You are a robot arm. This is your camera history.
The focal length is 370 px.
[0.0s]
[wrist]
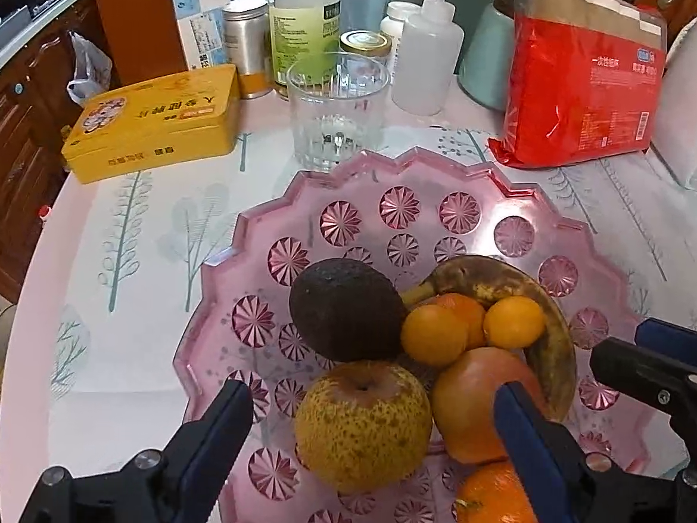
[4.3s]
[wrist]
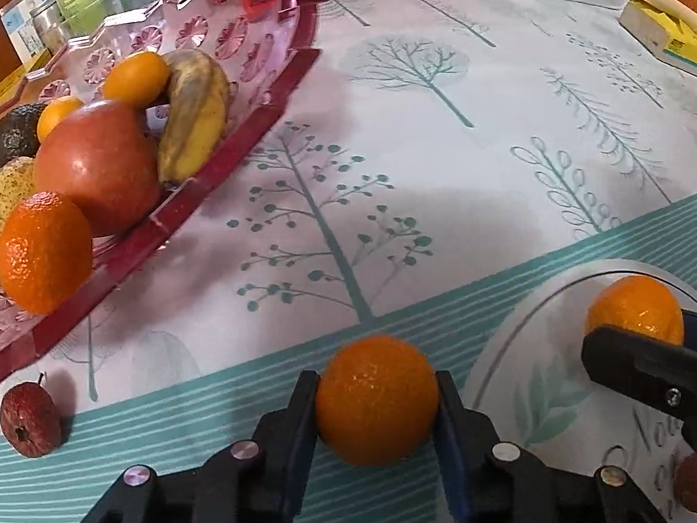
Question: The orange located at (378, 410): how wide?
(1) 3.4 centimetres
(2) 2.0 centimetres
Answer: (1) 3.4 centimetres

